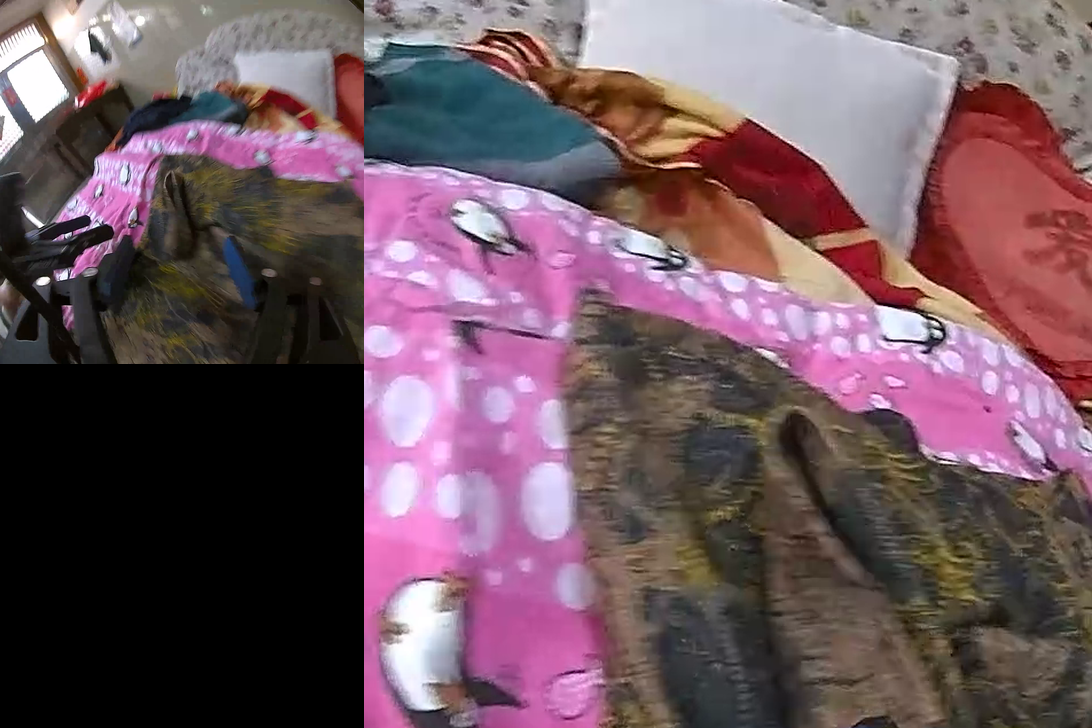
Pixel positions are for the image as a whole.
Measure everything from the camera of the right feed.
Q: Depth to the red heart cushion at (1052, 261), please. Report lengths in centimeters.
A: 73.7 cm
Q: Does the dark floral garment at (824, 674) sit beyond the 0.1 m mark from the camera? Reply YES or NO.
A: YES
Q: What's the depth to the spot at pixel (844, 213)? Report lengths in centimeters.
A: 59.9 cm
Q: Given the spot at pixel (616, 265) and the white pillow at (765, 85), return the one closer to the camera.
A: the spot at pixel (616, 265)
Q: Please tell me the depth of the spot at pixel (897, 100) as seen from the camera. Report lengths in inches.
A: 27.9 in
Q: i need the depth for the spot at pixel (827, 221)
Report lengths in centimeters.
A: 59.8 cm
